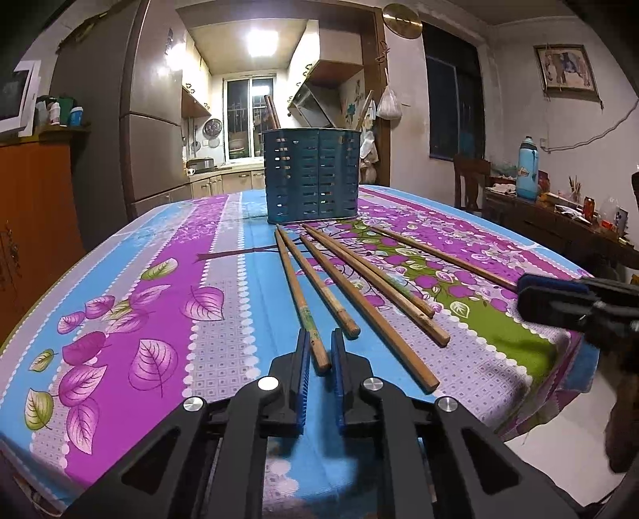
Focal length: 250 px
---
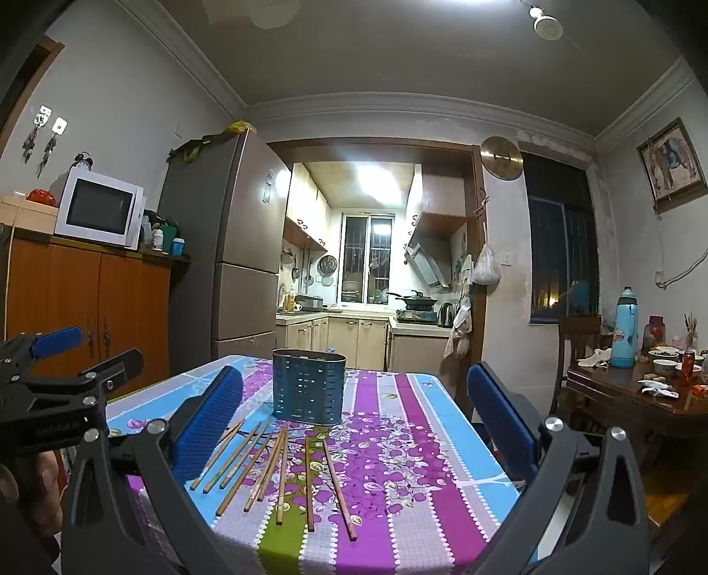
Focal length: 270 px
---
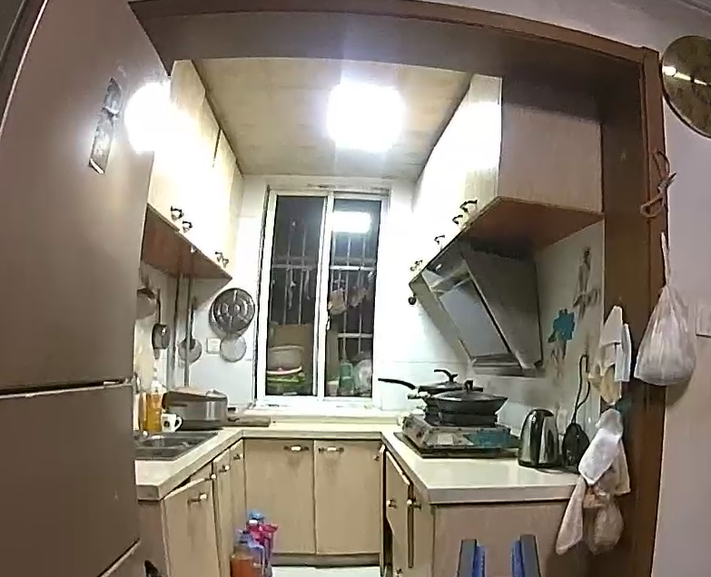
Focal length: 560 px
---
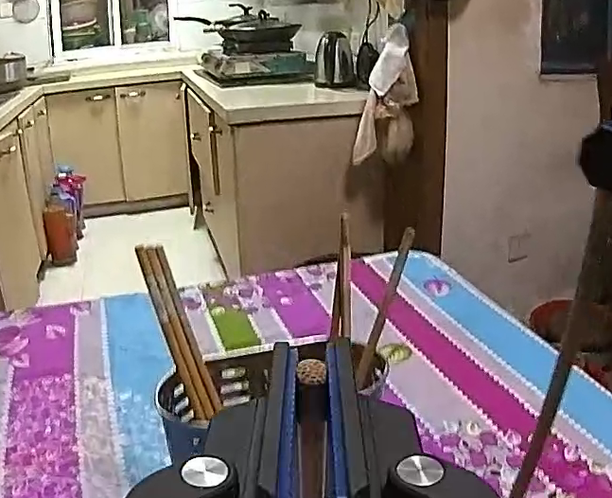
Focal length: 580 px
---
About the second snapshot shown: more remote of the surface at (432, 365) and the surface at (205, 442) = surface at (432, 365)
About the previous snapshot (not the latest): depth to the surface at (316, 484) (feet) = 9.5
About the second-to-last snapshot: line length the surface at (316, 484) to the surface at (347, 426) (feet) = 1.2
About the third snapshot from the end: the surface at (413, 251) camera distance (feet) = 9.8
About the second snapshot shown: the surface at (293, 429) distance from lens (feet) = 1.5
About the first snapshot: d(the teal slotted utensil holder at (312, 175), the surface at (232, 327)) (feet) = 0.8
